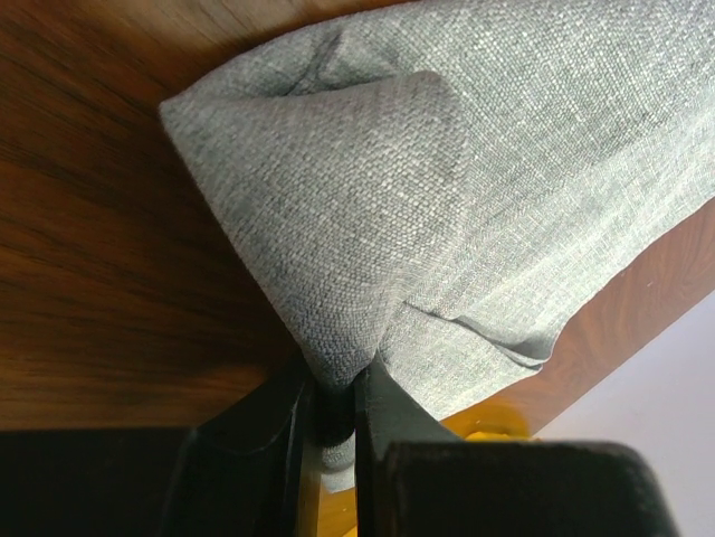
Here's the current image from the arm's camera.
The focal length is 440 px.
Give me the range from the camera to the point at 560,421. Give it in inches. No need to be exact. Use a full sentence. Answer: The z-distance from the camera to the point at 560,421 is 28 inches.
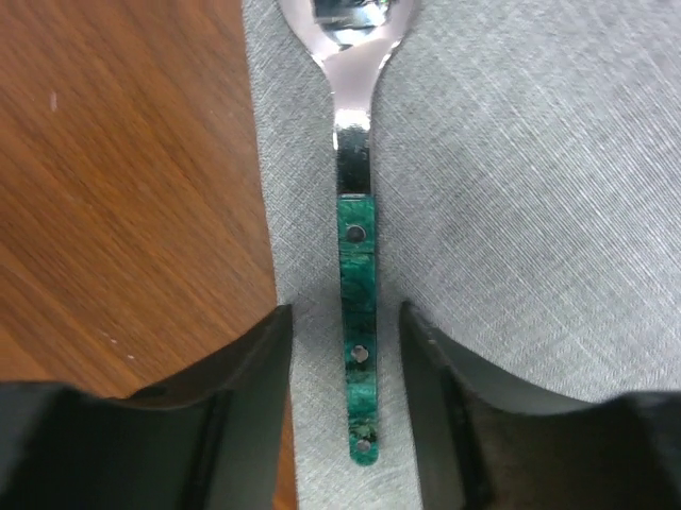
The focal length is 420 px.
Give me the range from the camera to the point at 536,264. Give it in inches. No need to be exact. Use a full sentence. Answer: The z-distance from the camera to the point at 536,264 is 5 inches.
